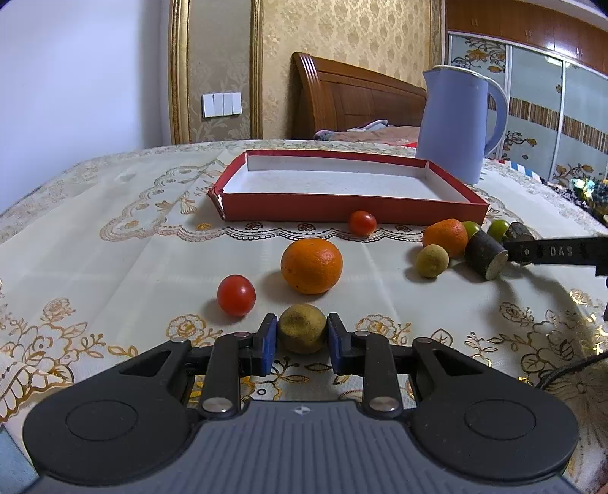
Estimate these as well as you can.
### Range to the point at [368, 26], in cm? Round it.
Its depth is about 143 cm.

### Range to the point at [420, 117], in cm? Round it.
Its depth is about 219 cm.

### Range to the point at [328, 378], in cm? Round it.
Its depth is about 14 cm.

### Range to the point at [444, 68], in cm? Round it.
Its depth is about 41 cm.

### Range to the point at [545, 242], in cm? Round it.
Its depth is about 15 cm.

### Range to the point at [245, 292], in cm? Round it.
Its depth is about 18 cm.

